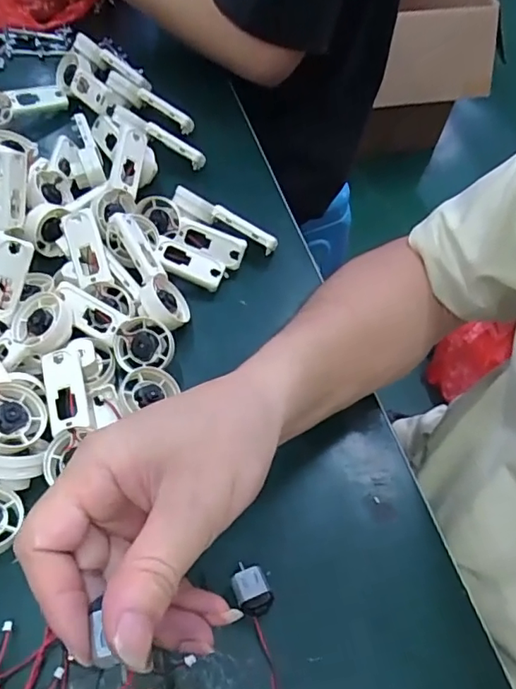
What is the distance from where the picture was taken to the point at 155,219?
426 millimetres

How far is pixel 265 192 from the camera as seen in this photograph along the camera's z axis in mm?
481

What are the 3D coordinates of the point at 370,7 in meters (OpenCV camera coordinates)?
(0.118, -0.362, 0.594)

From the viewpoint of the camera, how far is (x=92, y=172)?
0.442 m

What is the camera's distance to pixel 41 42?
0.559 meters

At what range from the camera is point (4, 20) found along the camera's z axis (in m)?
0.566

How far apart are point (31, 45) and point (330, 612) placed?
60.0 centimetres

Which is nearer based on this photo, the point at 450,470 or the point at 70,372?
the point at 70,372

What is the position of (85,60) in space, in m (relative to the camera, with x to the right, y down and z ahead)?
(-0.172, -0.279, 0.525)

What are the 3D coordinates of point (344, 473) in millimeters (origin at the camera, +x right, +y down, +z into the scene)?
(56, 85, 354)

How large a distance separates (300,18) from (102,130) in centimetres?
21.5

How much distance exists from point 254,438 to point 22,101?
0.433 meters

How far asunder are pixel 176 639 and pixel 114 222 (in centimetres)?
28.3

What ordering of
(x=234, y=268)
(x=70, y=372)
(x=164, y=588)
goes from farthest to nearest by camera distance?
(x=234, y=268), (x=70, y=372), (x=164, y=588)

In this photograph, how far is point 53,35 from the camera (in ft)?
1.875

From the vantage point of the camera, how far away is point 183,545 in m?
0.188

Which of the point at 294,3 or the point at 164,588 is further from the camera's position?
the point at 294,3

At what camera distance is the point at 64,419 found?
0.321m

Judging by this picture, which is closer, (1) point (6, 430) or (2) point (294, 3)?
(1) point (6, 430)

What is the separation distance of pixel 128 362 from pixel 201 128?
275mm

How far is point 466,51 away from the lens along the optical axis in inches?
52.83

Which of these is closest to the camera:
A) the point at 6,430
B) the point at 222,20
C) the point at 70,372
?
the point at 6,430

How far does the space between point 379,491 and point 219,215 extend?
242 millimetres
